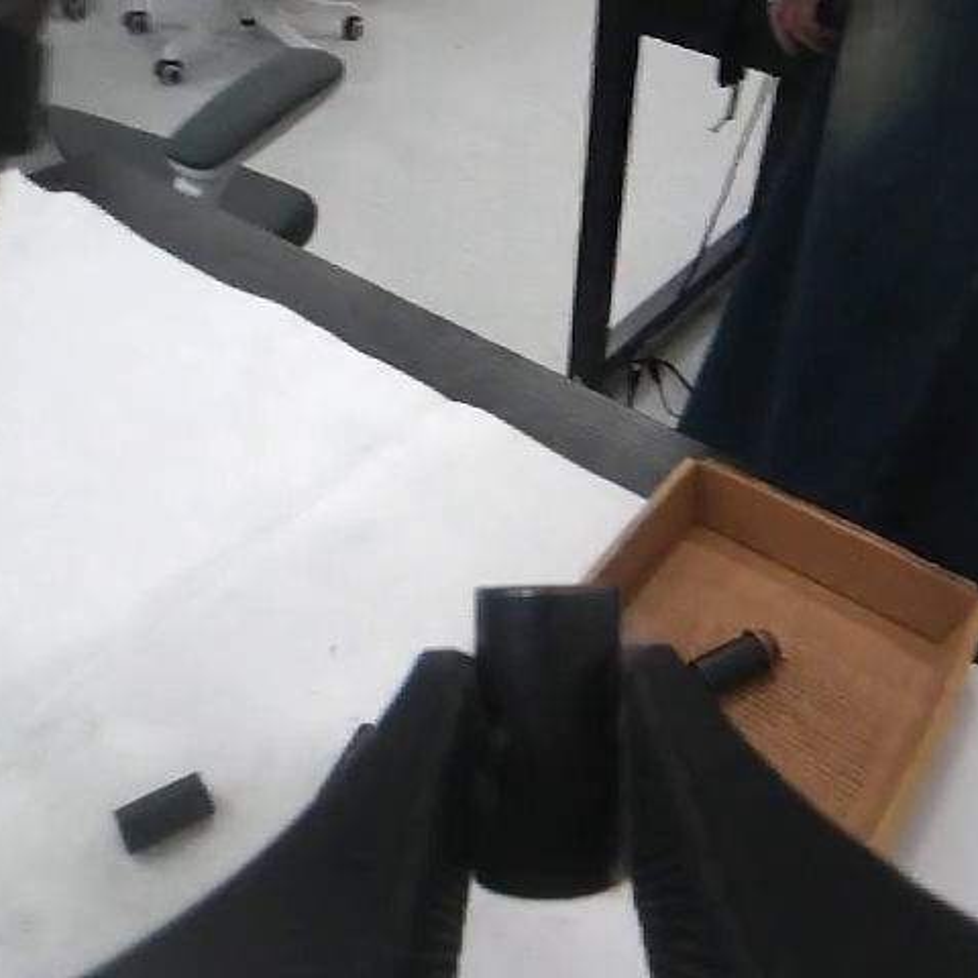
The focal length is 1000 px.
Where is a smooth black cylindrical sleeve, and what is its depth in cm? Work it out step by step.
Position in the image: (549, 736)
Opposite edges: (544, 587), (544, 899)
Apparent span = 899 − 587 = 312 px
Real span ≈ 3.2 cm
Depth = focal length × real span / apparent span = 1000 × 3.2 / 312 = 10.3 cm
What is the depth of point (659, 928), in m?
0.10
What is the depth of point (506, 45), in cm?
292.8
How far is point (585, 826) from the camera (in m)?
0.11
